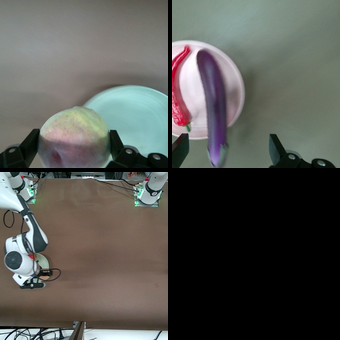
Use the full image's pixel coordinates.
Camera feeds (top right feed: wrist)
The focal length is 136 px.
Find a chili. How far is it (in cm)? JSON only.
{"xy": [174, 91], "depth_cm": 25.9}
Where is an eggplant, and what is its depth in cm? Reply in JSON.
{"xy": [213, 102], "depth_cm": 23.9}
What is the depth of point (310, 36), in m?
0.26
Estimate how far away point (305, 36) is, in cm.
26.0
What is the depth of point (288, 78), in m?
0.28
